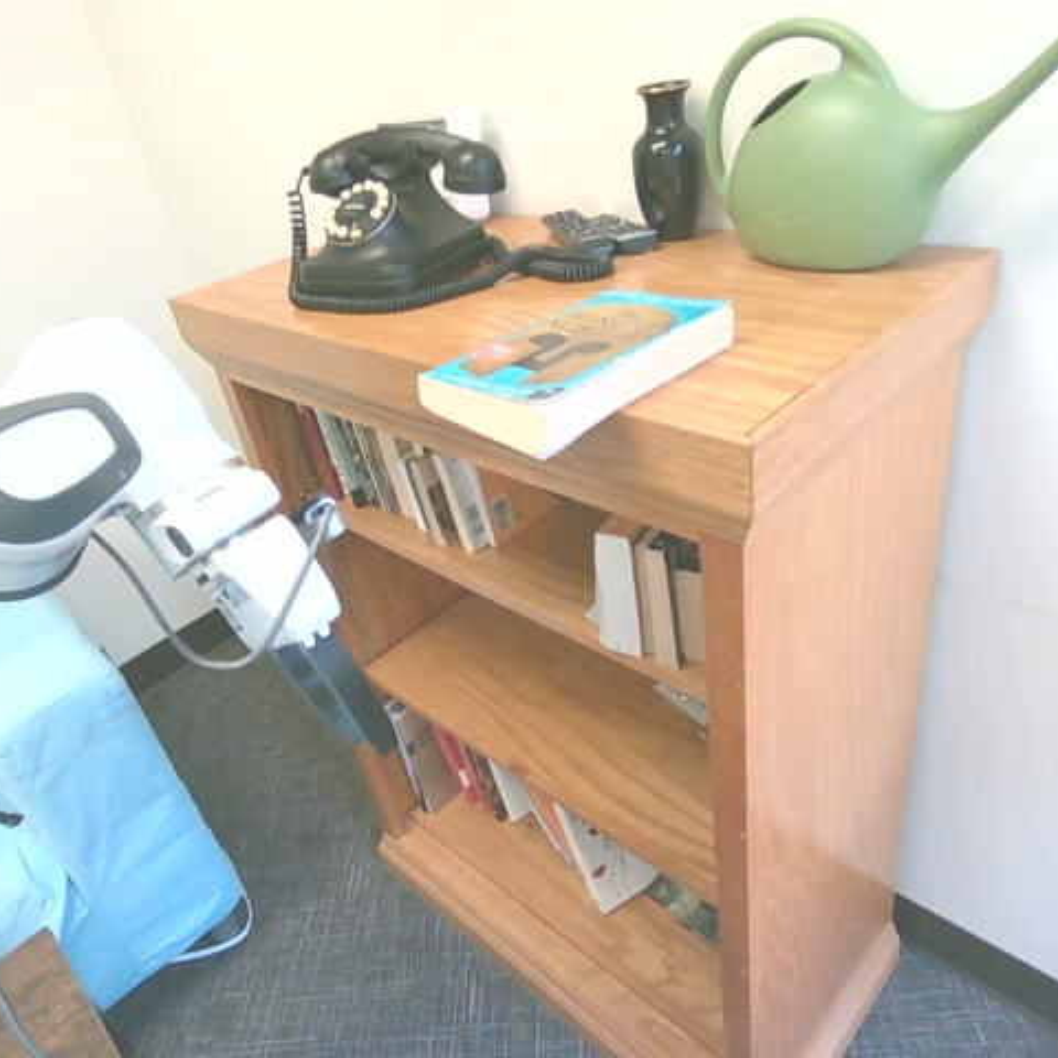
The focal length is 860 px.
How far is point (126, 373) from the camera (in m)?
0.551
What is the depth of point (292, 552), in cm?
51.8
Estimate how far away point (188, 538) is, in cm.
51.2
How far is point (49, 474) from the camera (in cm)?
49.4
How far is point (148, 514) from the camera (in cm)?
55.5
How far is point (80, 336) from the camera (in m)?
0.546
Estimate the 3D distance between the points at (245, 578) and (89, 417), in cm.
13.8
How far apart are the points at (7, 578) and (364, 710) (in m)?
0.246
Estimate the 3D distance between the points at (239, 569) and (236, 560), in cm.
0.5
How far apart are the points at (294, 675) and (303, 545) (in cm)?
15.7
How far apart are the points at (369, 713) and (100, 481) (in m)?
0.219
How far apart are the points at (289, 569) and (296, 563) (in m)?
0.006
